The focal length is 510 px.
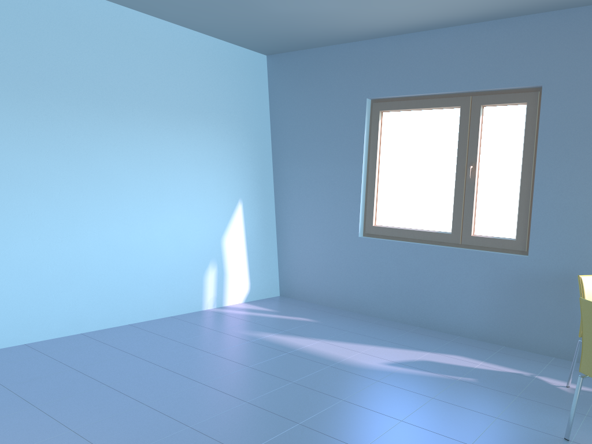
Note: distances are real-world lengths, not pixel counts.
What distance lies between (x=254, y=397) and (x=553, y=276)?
237 centimetres

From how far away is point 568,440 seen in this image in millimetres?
2467

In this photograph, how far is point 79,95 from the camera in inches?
146

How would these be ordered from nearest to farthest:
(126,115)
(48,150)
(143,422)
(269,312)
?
1. (143,422)
2. (48,150)
3. (126,115)
4. (269,312)

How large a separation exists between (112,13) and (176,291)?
228 cm

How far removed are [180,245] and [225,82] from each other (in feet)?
5.39

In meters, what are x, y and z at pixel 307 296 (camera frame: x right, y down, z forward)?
(0.12, 0.75, 5.13)

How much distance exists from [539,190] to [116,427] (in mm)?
3204

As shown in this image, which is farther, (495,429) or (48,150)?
(48,150)

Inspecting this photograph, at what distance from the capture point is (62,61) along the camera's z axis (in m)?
3.63

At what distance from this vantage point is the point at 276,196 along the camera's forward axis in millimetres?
5353

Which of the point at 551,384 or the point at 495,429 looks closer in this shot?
the point at 495,429

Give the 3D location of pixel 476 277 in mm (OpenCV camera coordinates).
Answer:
(1433, 444, 4081)

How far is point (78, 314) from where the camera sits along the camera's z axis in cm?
373

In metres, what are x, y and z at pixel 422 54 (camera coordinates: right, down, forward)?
(1.06, -1.41, 4.31)

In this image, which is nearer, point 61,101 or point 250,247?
point 61,101

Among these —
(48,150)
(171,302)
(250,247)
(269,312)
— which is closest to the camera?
(48,150)

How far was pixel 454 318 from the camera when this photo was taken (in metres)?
4.20

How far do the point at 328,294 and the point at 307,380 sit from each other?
194 centimetres

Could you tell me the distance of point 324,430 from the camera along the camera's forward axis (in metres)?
2.44

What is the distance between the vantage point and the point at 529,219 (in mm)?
3891

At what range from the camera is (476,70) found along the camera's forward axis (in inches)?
159

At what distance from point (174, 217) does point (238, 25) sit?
173 cm
